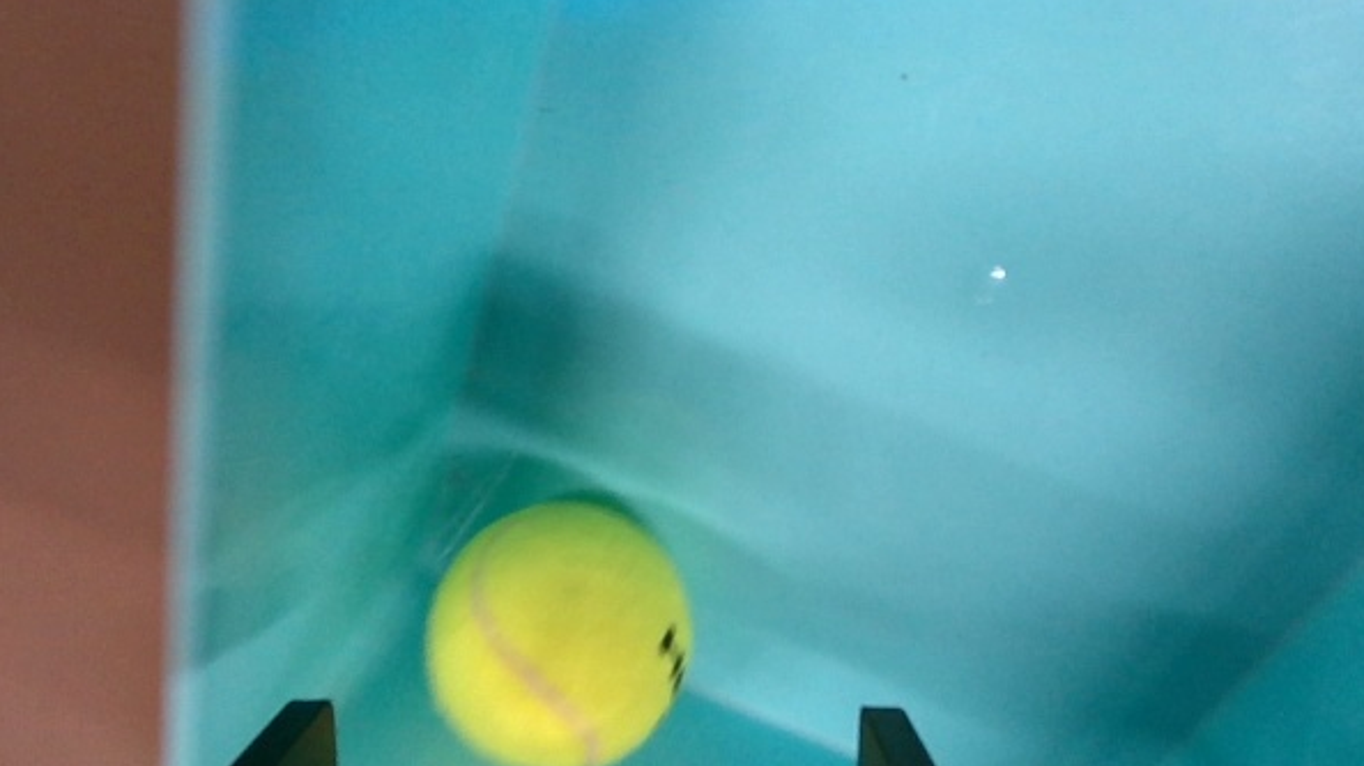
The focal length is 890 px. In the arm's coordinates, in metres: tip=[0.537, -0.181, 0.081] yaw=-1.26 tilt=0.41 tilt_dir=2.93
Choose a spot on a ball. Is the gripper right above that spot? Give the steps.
Ball: pixel (557, 638)
Going straight down, the gripper lands at: (682, 492)
Gap right in the image ≈ -0.021 m
Gap up in the image ≈ -0.013 m
Image right, in the arm's axes = (cos(yaw), sin(yaw)) = (cos(-1.26), sin(-1.26)) = (0.306, -0.952)
Image up, in the arm's axes = (-sin(yaw), cos(yaw)) = (0.952, 0.306)
Move = gap right · image right + gap up · image up = -0.021 · (0.306, -0.952) + (-0.013) · (0.952, 0.306) = (-0.019, 0.016) m
Target = tip + move = (0.537, -0.181) + (-0.019, 0.016) = (0.518, -0.165) m
Distance to move = √((-0.019)² + 0.016²) = 0.025 m
Lined up (within 0.02 m)? 0.025 ≥ 0.02, so no
